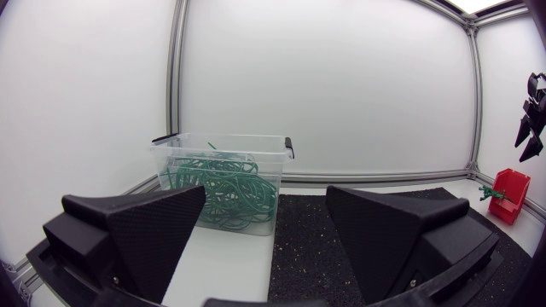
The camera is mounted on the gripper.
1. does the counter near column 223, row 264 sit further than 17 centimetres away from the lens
yes
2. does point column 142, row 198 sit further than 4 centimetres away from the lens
yes
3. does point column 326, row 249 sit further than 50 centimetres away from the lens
no
